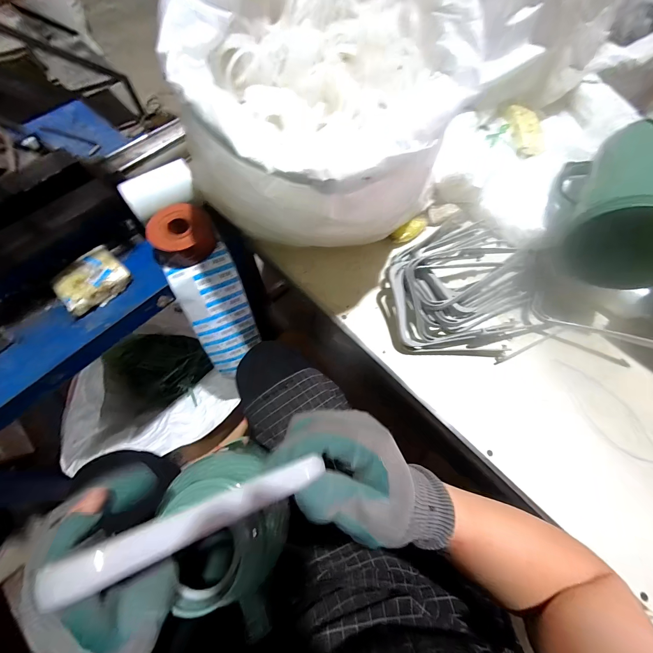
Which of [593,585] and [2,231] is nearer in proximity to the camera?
[593,585]

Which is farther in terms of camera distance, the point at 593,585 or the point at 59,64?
the point at 59,64

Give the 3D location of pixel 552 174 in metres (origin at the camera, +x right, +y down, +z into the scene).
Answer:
(0.488, -0.328, 0.665)

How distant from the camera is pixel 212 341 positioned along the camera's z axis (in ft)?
1.96

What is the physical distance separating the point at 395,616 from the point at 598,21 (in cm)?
102.8

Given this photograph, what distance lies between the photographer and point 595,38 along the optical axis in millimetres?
614

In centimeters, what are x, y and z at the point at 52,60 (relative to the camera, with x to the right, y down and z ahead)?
(-135.3, -131.5, 152.0)

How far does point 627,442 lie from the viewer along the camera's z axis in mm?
482

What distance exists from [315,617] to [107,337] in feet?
1.56

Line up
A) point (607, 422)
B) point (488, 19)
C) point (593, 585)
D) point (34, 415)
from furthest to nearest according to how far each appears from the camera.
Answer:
1. point (34, 415)
2. point (488, 19)
3. point (607, 422)
4. point (593, 585)

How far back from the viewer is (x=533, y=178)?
0.67m

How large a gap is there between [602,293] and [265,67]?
67.2cm

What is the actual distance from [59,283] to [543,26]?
102.6cm

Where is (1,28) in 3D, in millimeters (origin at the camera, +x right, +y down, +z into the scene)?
(-1267, -1160, 1200)

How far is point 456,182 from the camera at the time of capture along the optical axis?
0.62 metres

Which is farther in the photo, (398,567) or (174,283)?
(174,283)

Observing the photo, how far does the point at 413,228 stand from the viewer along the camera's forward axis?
63.5 centimetres

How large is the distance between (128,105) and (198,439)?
2085mm

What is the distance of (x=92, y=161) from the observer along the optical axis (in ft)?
1.70

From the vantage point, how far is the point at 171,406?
85.1 cm

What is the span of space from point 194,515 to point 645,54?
5.271 ft

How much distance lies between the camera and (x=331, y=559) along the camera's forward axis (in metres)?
0.39

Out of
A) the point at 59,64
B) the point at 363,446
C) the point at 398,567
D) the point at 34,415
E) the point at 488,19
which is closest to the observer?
the point at 363,446
